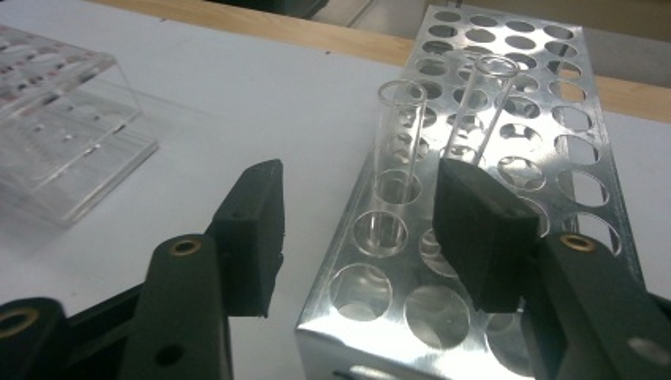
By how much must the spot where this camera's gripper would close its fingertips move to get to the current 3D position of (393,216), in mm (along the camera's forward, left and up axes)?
(14, -12, -3)

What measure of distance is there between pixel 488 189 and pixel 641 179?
0.794ft

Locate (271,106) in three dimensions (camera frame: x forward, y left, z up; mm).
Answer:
(285, 53, 69)

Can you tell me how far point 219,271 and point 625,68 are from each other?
2237 mm

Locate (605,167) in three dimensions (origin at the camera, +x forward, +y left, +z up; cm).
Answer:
(14.4, -11.4, 1.0)

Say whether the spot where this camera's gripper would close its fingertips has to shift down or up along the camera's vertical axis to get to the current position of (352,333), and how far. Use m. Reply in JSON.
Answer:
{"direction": "down", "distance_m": 0.035}

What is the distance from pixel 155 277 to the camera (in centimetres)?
6.2

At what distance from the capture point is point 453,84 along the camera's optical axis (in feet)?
0.596

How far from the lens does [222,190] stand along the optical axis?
22.7cm

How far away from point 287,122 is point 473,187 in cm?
21.0

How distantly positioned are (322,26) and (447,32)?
0.805ft

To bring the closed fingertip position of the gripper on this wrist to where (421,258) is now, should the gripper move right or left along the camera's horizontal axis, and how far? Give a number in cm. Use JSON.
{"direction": "right", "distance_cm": 2.0}

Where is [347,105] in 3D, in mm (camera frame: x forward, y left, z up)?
(289, -10, 71)

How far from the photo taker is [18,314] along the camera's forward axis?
5.5 cm

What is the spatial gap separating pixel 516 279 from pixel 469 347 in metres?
0.033

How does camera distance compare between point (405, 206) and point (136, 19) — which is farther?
point (136, 19)

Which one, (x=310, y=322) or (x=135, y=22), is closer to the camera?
(x=310, y=322)

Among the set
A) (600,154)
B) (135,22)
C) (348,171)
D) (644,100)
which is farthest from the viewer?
(135,22)

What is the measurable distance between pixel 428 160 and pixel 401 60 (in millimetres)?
267

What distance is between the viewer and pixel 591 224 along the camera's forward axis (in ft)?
0.412

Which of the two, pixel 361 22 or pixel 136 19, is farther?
pixel 361 22

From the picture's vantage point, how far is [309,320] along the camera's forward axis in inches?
4.01

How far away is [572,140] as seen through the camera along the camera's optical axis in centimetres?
15.4

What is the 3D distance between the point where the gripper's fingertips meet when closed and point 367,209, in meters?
0.016

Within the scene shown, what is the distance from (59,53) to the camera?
20.2 cm

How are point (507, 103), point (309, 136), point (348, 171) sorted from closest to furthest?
point (507, 103)
point (348, 171)
point (309, 136)

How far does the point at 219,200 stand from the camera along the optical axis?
22.2 cm
